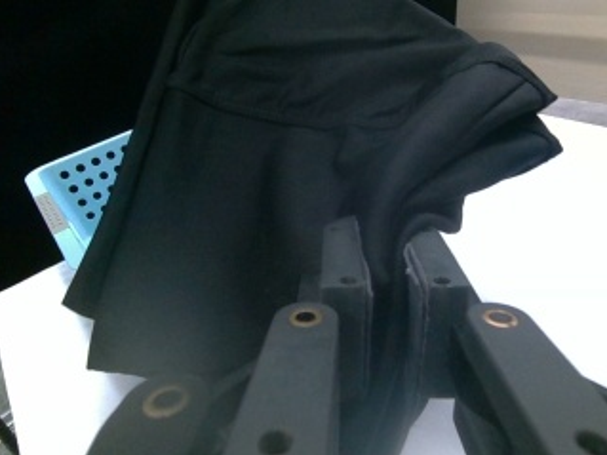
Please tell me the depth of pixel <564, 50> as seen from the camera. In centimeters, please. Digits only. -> 127
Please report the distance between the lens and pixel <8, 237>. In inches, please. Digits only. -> 44
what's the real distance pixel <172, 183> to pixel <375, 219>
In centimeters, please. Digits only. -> 11
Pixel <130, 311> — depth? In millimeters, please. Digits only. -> 181
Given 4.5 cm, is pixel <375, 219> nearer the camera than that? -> no
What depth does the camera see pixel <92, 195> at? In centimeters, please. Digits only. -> 43
